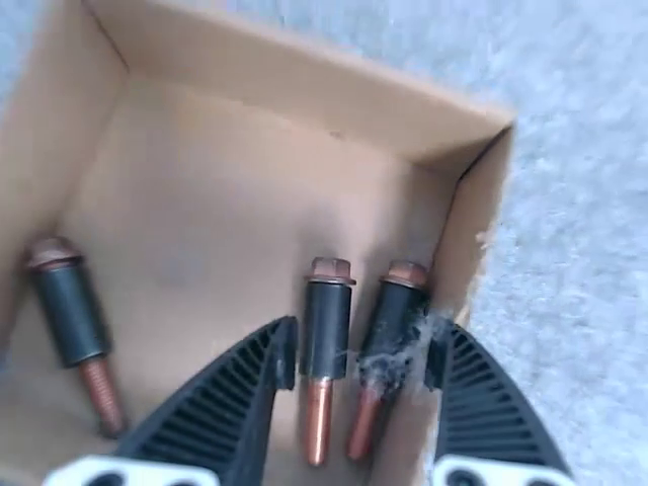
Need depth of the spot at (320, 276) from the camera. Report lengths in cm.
Depth: 17.4 centimetres.
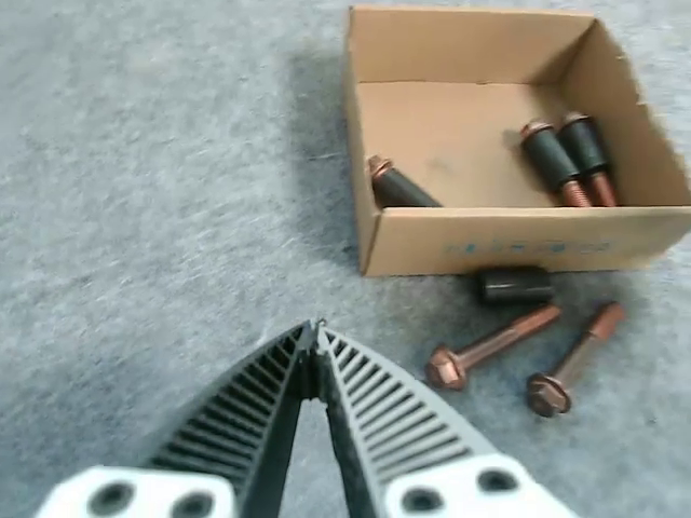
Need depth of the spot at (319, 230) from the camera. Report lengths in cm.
Depth: 25.9 centimetres.
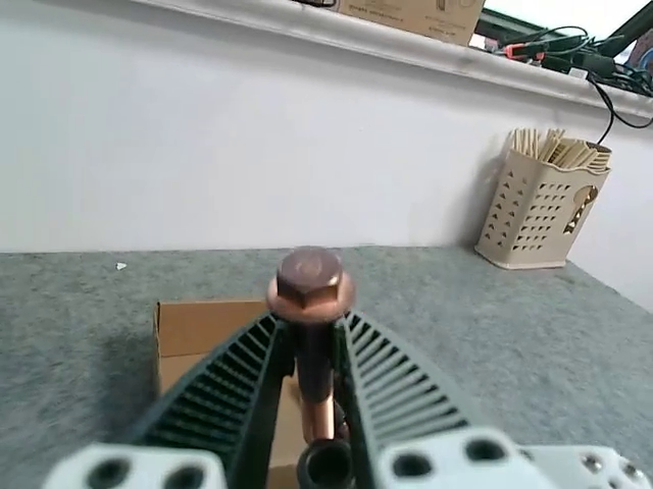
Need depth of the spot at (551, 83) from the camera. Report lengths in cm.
Depth: 58.9 centimetres.
